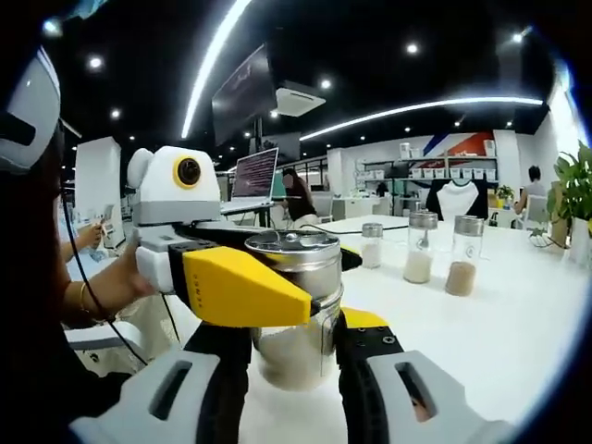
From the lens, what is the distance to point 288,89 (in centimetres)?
250.4

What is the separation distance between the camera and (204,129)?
4072 mm

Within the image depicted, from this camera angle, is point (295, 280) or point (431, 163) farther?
point (431, 163)

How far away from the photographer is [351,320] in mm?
85

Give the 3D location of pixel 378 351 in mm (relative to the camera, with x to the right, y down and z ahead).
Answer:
(33, 51, 59)

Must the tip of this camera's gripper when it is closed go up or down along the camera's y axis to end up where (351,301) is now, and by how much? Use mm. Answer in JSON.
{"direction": "down", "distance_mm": 63}

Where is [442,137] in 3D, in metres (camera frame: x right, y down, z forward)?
(3.931, -2.242, 3.711)

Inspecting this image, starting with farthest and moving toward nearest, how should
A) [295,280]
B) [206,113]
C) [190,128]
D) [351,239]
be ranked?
[190,128], [206,113], [351,239], [295,280]

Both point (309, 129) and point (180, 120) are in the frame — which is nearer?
point (180, 120)

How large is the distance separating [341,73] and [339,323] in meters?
3.50

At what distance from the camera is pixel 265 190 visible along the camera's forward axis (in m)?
0.83

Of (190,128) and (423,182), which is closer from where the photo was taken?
(190,128)

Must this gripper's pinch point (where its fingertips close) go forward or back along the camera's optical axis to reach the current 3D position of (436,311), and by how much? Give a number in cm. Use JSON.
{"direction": "forward", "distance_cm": 6.8}

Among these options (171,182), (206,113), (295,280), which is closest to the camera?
(295,280)

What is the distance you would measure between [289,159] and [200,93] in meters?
1.86

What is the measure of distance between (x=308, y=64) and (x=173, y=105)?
2.55 metres

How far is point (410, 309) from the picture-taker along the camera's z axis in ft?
0.71

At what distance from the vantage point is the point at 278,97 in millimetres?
2761

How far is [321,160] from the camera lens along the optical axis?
227.30 inches

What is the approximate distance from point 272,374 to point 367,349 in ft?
0.19

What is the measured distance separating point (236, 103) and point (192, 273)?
99.8 cm

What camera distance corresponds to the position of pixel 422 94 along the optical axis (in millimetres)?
2604

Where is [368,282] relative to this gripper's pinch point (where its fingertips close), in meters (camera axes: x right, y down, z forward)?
(0.120, 0.053, 0.189)

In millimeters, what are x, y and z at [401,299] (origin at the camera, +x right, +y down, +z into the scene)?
(162, 117, 246)

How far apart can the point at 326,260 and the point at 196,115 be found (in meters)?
4.45

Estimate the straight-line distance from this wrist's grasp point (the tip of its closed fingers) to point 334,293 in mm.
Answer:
54

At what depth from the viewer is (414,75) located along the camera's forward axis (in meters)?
2.09
